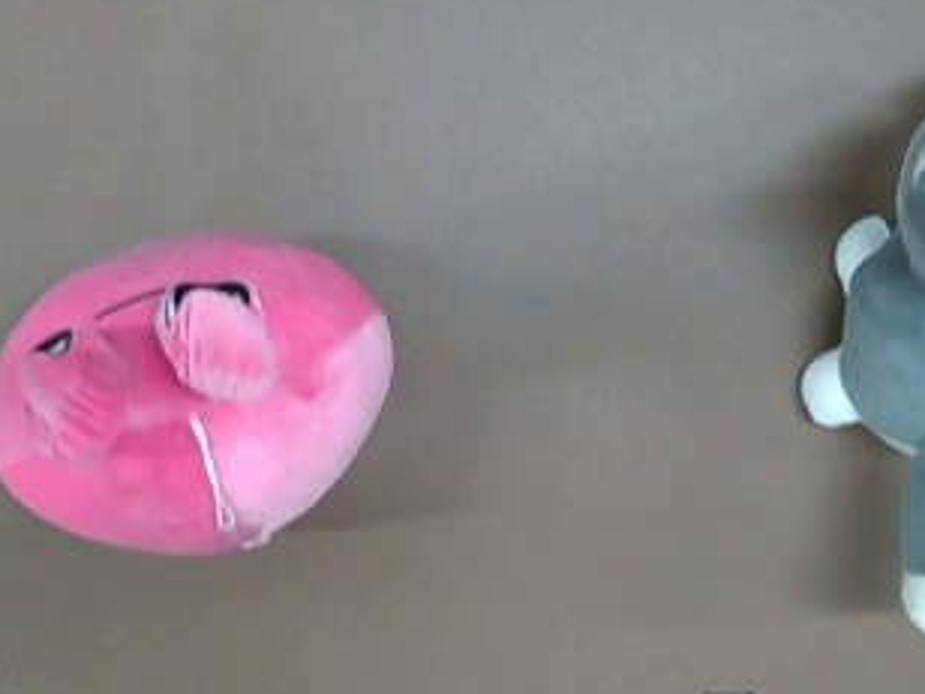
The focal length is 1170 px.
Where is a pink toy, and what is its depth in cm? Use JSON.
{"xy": [184, 389], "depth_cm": 46.0}
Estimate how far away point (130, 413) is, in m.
0.46
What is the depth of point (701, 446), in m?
0.63
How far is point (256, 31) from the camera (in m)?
0.61
